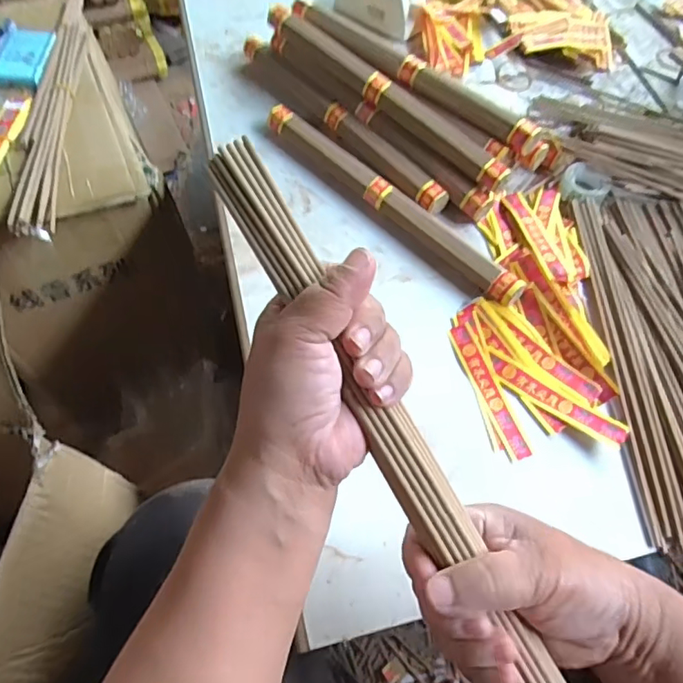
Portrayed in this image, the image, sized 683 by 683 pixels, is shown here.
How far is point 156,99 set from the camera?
1226 millimetres

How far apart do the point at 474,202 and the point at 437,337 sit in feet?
0.47

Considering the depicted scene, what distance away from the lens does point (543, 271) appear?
47.1 centimetres

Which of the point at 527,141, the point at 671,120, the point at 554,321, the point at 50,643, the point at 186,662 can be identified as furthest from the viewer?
the point at 671,120

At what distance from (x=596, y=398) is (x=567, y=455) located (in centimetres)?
5.4

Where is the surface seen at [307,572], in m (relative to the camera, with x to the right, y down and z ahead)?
(-0.016, 0.110, 0.256)

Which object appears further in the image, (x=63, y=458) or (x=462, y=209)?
(x=462, y=209)

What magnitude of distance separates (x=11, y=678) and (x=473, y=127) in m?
0.58

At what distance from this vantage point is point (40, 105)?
622mm

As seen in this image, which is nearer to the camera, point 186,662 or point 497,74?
point 186,662

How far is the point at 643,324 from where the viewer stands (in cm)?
45.6

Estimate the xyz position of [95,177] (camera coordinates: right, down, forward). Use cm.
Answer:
(-26.9, -17.9, 58.8)

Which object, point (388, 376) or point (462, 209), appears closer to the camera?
point (388, 376)

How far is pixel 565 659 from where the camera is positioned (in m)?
0.26

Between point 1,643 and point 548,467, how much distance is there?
0.40 meters

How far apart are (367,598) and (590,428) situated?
0.21 metres

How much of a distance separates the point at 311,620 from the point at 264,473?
163 millimetres

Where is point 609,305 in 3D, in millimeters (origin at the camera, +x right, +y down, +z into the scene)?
(232, -31, 468)

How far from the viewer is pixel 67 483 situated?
0.42m

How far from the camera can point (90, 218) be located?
0.59 meters

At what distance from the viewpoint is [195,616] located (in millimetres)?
235

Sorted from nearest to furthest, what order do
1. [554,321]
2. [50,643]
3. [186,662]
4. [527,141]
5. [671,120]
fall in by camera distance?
[186,662], [50,643], [554,321], [527,141], [671,120]

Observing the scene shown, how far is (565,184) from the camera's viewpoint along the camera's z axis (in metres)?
0.54
